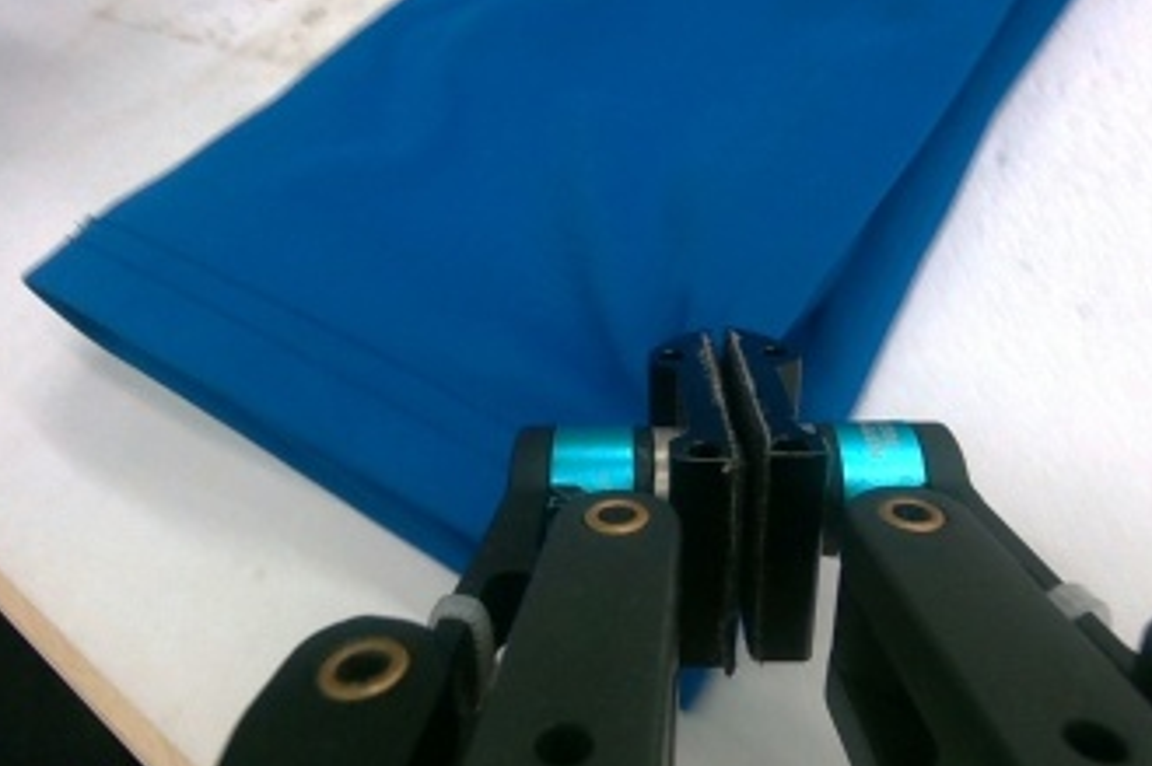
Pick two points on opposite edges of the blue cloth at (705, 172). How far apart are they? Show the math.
True size ≈ 20.0 cm
Edges: (165, 382), (1030, 47)
Apparent size = √((1030 - 165)² + (382 - 47)²) = 928 px
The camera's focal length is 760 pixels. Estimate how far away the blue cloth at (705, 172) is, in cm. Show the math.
Depth = focal length · true size / apparent size = 760 · 20.0 / 928 = 16.4 cm
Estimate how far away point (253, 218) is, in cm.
17.8
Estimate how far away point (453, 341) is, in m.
0.148
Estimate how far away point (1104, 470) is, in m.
0.116
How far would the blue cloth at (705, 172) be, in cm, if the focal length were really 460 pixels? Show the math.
Depth = focal length · true size / apparent size = 460 · 20.0 / 928 = 9.9 cm
